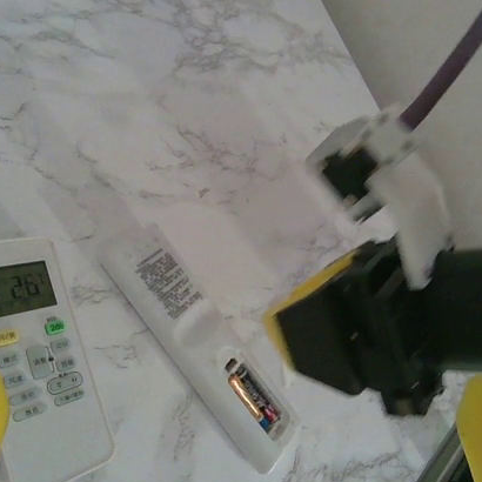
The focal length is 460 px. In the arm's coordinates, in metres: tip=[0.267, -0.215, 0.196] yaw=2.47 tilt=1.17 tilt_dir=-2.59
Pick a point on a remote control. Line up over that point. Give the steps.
Remote control: pixel (22, 325)
Where the gripper would land: (6, 459)
Offset right in the image ≈ -0.008 m, after correcting for the viewing angle (in raw pixels, the point is right of the landing spot)
Offset up in the image ≈ 0.064 m
Image right, in the arm's axes = (cos(yaw), sin(yaw)) = (cos(2.47), sin(2.47)) = (-0.783, 0.622)
Image up, in the arm's axes = (-sin(yaw), cos(yaw)) = (-0.622, -0.783)
Move = offset right × image right + offset up × image up = -0.008 × (-0.783, 0.622) + 0.064 × (-0.622, -0.783) = (-0.034, -0.055) m
Target = tip + move = (0.267, -0.215) + (-0.034, -0.055) = (0.233, -0.270) m
Distance to move = √((-0.034)² + (-0.055)²) = 0.065 m
Lined up to begin with (within 0.02 m)? 0.065 ≥ 0.02, so no
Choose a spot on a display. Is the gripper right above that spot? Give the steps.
Display: pixel (20, 288)
Where the gripper would land: (6, 459)
Offset right in the image ≈ -0.014 m, after correcting for the viewing angle (in raw pixels, the point is right of the landing spot)
Offset up in the image ≈ 0.083 m
Image right, in the arm's axes = (cos(yaw), sin(yaw)) = (cos(2.47), sin(2.47)) = (-0.783, 0.622)
Image up, in the arm's axes = (-sin(yaw), cos(yaw)) = (-0.622, -0.783)
Move = offset right × image right + offset up × image up = -0.014 × (-0.783, 0.622) + 0.083 × (-0.622, -0.783) = (-0.041, -0.074) m
Target = tip + move = (0.267, -0.215) + (-0.041, -0.074) = (0.226, -0.289) m
Distance to move = √((-0.041)² + (-0.074)²) = 0.085 m
Lined up (within 0.02 m)? 0.085 ≥ 0.02, so no
